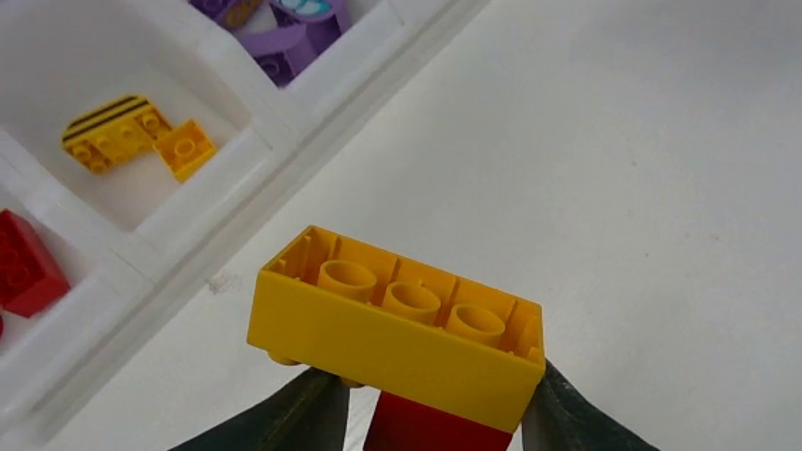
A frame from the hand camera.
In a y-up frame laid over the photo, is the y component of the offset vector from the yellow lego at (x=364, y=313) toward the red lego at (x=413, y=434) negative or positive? negative
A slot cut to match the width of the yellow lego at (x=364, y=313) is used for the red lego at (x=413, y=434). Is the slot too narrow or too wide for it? too wide
